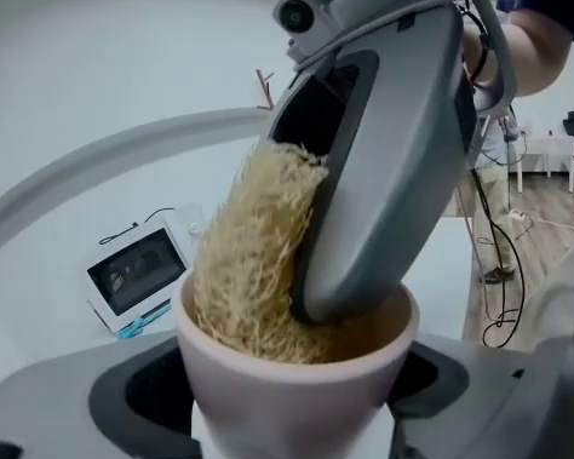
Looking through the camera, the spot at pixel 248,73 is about 102 cm away.
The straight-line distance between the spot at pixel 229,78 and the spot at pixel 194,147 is 50 cm.
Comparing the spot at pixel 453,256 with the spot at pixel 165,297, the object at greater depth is the spot at pixel 165,297.
